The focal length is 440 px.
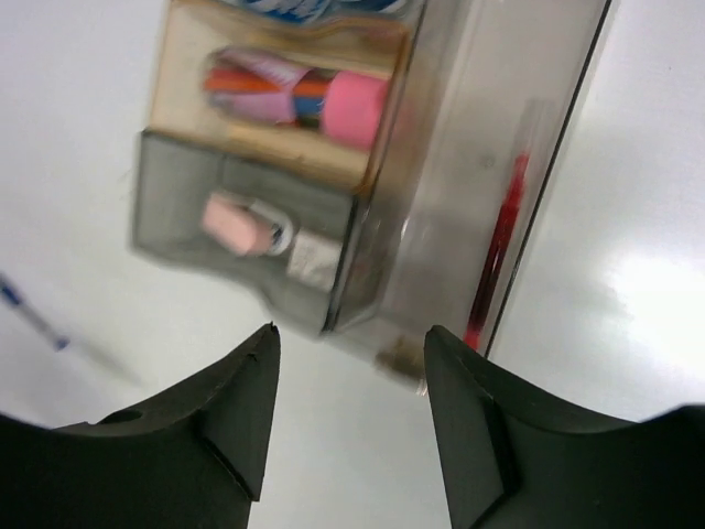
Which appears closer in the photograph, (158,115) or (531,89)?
(531,89)

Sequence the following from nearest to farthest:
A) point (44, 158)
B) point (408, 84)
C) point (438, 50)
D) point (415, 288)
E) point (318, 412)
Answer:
point (408, 84) < point (438, 50) < point (415, 288) < point (318, 412) < point (44, 158)

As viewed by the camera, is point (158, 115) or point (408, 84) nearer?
point (408, 84)

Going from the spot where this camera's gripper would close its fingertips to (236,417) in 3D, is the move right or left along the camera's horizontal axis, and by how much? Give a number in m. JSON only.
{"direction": "left", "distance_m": 0.023}

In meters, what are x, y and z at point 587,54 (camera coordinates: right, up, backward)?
(0.118, 0.112, -0.222)

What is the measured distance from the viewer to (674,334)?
0.21m

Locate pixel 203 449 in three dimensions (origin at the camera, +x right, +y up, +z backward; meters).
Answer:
(-0.026, -0.030, -0.071)

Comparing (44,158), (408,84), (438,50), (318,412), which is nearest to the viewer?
(408,84)

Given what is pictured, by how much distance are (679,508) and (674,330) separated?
0.22 m

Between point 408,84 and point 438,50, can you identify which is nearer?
point 408,84

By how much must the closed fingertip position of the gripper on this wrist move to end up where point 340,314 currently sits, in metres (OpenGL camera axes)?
(-0.008, -0.002, -0.082)

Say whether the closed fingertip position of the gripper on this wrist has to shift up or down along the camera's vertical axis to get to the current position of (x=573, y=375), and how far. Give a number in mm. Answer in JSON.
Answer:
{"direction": "down", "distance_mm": 36}

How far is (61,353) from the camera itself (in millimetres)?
440

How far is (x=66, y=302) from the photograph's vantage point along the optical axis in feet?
1.41

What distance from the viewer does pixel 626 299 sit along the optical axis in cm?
22.3

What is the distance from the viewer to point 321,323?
0.777ft

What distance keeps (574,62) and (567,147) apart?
4.4 cm

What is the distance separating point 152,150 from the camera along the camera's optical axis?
0.28 meters

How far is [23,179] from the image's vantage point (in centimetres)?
44.9

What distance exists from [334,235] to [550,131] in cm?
14.3

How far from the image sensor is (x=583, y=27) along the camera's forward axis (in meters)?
0.22

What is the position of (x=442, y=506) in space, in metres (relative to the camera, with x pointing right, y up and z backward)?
(0.052, -0.150, -0.274)

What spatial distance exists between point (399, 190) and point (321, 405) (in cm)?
16.2

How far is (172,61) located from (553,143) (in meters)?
0.23

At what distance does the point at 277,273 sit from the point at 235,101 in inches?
4.47

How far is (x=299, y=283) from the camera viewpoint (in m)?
0.29

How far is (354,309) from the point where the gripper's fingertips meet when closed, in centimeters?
9.8
